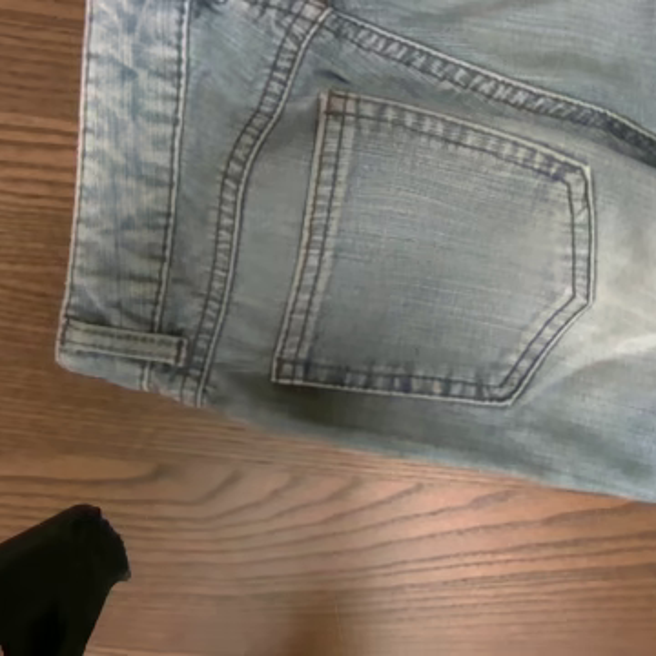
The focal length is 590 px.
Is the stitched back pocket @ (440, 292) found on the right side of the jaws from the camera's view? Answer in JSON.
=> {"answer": true}
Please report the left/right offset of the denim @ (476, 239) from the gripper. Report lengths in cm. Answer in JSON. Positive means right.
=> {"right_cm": 3.8}
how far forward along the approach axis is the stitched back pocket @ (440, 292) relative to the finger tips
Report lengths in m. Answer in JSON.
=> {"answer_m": 0.176}
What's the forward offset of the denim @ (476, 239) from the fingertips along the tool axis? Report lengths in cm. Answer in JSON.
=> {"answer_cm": 18.1}
